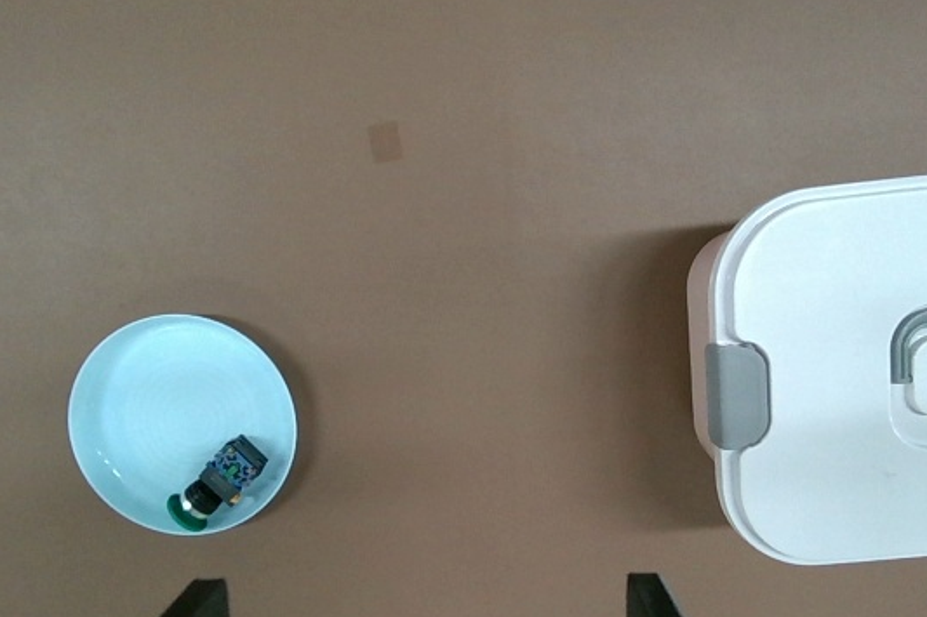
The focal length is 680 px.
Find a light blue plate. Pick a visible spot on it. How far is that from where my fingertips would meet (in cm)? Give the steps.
Where the fingertips would meet: at (432, 590), depth: about 16.4 cm
Light blue plate: at (178, 384), depth: about 55.7 cm
Forward = object depth - fingertip depth = 55.7 - 16.4 = 39.3 cm
Right of the fingertips: about -23.6 cm
Down from the fingertips: about -2.2 cm
Distance = sqrt(forward^2 + right^2 + down^2) = sqrt(39.3^2 + (-23.6)^2 + (-2.2)^2) = 45.9 cm
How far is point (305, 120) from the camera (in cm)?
53.1
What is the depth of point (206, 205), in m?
0.540
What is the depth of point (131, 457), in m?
0.565
